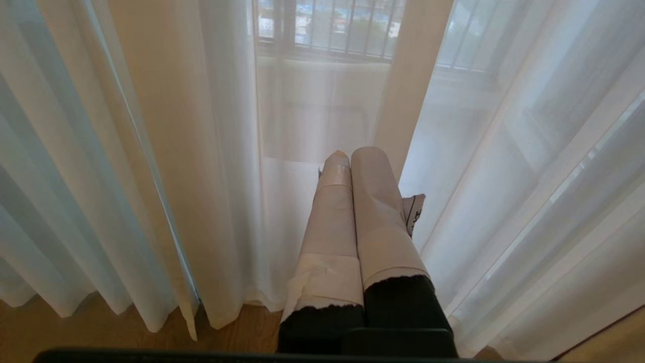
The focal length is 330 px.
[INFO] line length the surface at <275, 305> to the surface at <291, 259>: 10.1 inches
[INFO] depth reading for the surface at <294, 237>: 32.8 inches
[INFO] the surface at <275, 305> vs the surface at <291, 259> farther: the surface at <275, 305>
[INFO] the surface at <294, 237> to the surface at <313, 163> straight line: 9.8 inches
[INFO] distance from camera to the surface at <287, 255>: 35.0 inches
